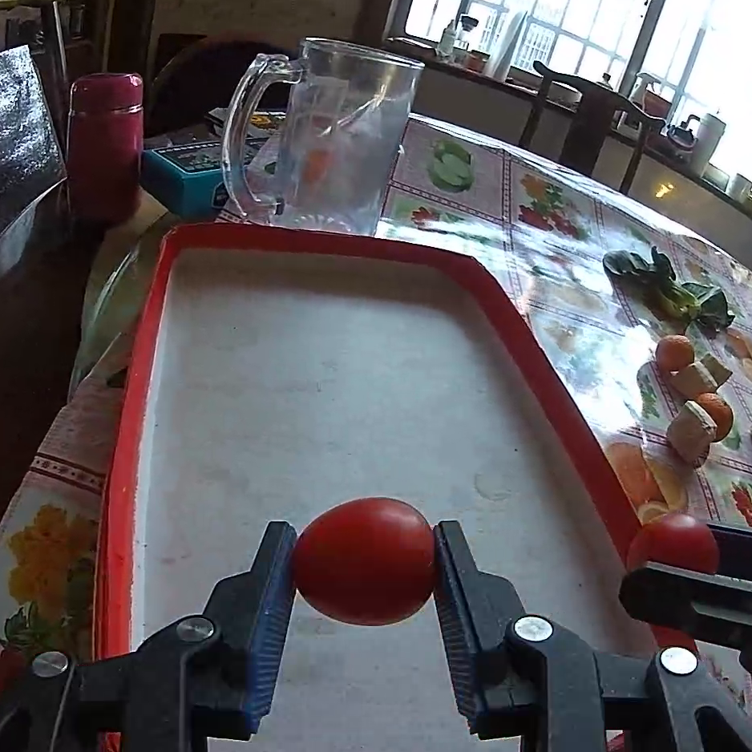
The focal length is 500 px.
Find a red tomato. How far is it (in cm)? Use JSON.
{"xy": [366, 556], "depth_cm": 10.4}
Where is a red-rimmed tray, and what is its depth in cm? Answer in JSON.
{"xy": [304, 372], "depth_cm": 24.9}
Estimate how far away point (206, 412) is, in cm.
21.6
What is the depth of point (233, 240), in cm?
29.2
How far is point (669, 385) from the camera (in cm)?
34.4
